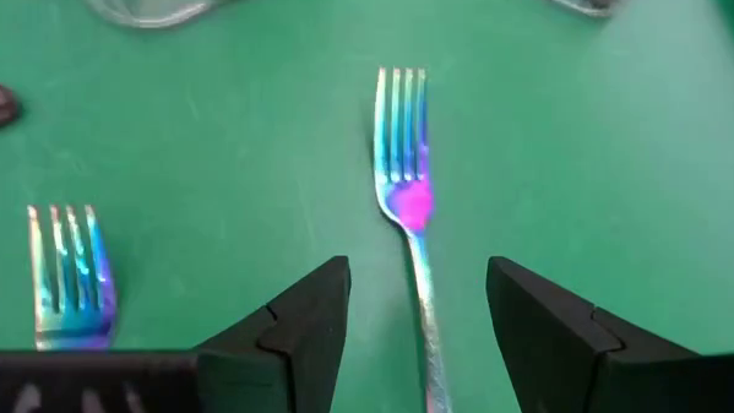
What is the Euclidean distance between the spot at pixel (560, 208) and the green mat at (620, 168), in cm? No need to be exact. I'd say 5 cm.
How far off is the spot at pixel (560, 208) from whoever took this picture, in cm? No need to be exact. Estimated at 19 cm.
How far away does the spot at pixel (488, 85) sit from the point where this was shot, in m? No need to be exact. The camera is 0.21 m from the spot at pixel (488, 85).
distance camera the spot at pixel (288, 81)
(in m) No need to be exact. Roughly 0.19 m from the viewpoint.
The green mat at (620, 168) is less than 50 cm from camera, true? Yes
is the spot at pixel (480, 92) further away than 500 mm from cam No
